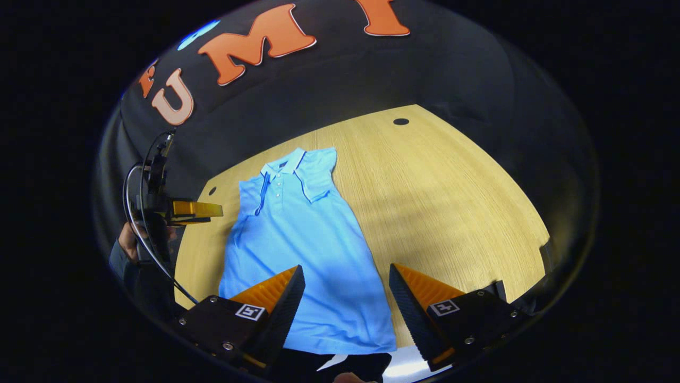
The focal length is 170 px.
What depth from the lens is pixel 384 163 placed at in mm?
387

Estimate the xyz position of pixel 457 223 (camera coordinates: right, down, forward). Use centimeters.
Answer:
(20.0, 5.4, 24.1)

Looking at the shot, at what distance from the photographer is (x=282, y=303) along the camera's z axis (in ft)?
0.266

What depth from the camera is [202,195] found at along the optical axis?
2.034 feet

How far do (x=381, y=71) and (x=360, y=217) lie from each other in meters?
0.528

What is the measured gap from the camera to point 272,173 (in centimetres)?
48.2

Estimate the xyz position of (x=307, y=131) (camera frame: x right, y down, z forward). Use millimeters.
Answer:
(-132, -283, 612)

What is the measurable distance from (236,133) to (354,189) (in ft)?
1.797

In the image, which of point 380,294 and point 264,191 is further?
point 264,191

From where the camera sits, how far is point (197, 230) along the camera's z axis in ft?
1.484

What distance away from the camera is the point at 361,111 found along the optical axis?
1.857ft

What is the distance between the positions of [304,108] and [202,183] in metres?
0.673

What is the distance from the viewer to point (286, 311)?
82mm

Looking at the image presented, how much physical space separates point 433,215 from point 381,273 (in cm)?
14.2

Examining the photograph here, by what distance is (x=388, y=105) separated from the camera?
1.789ft

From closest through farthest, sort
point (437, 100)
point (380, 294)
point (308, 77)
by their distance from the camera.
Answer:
1. point (380, 294)
2. point (308, 77)
3. point (437, 100)

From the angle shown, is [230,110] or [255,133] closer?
[230,110]

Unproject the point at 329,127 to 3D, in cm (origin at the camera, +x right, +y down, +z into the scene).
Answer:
(-4.7, -29.8, 60.7)

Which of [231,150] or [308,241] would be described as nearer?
[308,241]

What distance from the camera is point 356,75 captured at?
1.373 feet

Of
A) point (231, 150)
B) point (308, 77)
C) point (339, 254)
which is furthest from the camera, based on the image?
point (231, 150)

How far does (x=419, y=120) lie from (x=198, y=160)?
952 mm

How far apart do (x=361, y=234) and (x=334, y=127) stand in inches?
18.92
